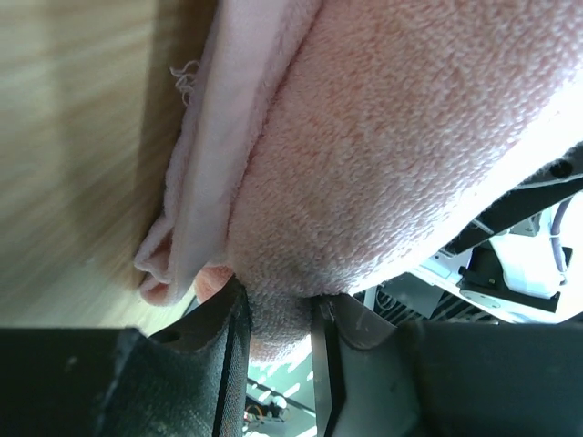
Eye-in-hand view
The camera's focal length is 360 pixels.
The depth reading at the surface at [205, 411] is six centimetres.
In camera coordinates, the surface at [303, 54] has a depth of nine centimetres.
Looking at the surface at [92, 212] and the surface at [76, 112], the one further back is the surface at [92, 212].
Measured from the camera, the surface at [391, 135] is eight centimetres away.
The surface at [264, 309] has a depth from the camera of twelve centimetres.
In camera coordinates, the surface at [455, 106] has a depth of eight centimetres.
